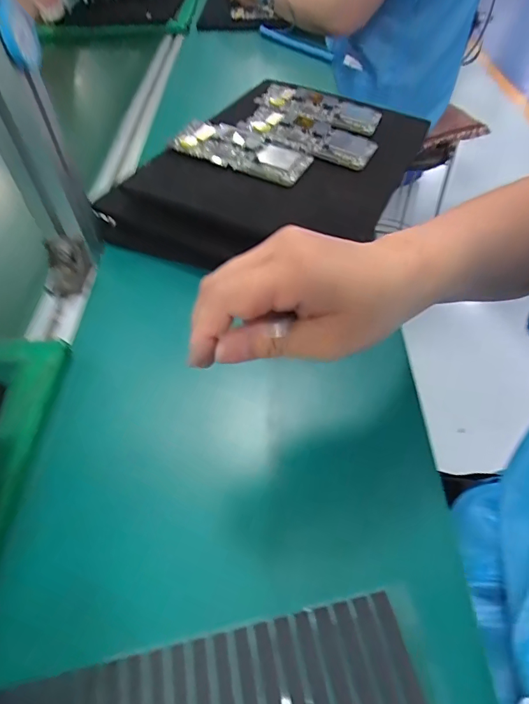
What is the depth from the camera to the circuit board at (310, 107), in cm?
55.5
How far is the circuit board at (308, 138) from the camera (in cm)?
50.9
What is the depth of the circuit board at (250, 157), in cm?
47.2
